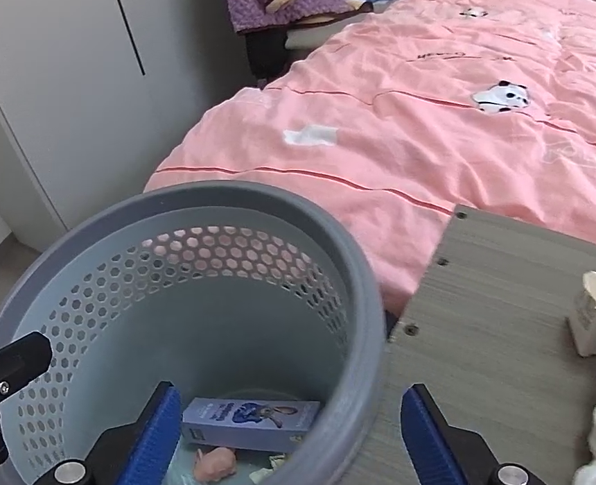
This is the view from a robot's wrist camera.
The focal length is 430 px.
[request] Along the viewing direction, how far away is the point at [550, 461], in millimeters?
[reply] 155mm
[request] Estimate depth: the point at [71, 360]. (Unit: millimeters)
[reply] 305mm
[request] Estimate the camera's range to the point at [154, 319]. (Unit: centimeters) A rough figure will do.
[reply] 37cm
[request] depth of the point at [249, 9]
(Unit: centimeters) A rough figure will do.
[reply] 123cm
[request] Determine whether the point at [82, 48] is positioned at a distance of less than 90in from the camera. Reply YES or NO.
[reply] YES
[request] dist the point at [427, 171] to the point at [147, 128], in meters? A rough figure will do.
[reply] 1.19m
